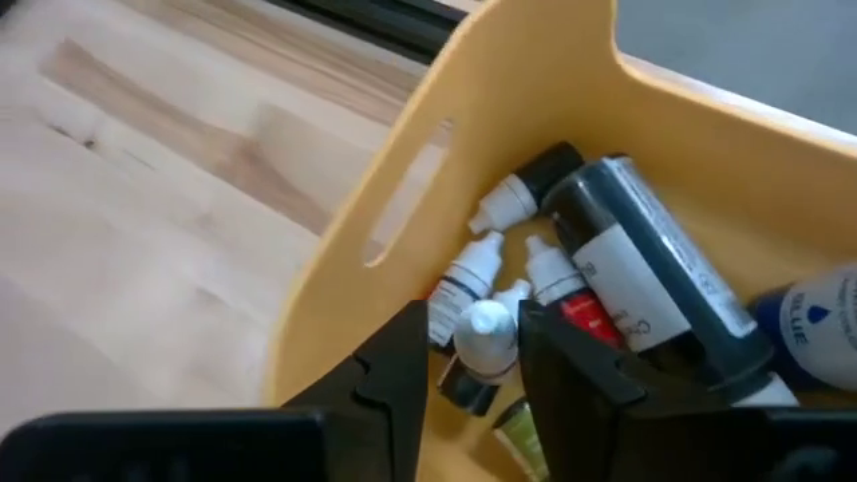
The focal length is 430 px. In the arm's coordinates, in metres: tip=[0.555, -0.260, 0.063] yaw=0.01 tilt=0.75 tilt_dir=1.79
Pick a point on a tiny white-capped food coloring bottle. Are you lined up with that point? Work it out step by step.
Tiny white-capped food coloring bottle: at (485, 328)
Where the gripper would land if it went straight down: (477, 316)
Gap right in the picture ≈ 0.002 m
Gap up in the picture ≈ -0.004 m
Picture right, in the arm's axes = (cos(yaw), sin(yaw)) = (cos(0.01), sin(0.01)) = (1.000, 0.010)
Picture up, in the arm's axes = (-sin(yaw), cos(yaw)) = (-0.010, 1.000)
Move = gap right × picture right + gap up × picture up = 0.002 × (1.000, 0.010) + (-0.004) × (-0.010, 1.000) = (0.002, -0.004) m
Goal = tip + move = (0.555, -0.260) + (0.002, -0.004) = (0.557, -0.264) m
Distance to move = √(0.002² + (-0.004)²) = 0.004 m
Lined up (within 0.02 m)? 0.004 < 0.02, so yes
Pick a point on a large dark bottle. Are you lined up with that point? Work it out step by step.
Large dark bottle: at (643, 268)
Where the gripper would land if it went straight down: (477, 316)
Gap right in the picture ≈ 0.048 m
Gap up in the picture ≈ 0.018 m
Picture right, in the arm's axes = (cos(yaw), sin(yaw)) = (cos(0.01), sin(0.01)) = (1.000, 0.010)
Picture up, in the arm's axes = (-sin(yaw), cos(yaw)) = (-0.010, 1.000)
Move = gap right × picture right + gap up × picture up = 0.048 × (1.000, 0.010) + 0.018 × (-0.010, 1.000) = (0.048, 0.018) m
Goal = tip + move = (0.555, -0.260) + (0.048, 0.018) = (0.603, -0.242) m
Distance to move = √(0.048² + 0.018²) = 0.051 m
Lined up (within 0.02 m)? 0.051 ≥ 0.02, so no
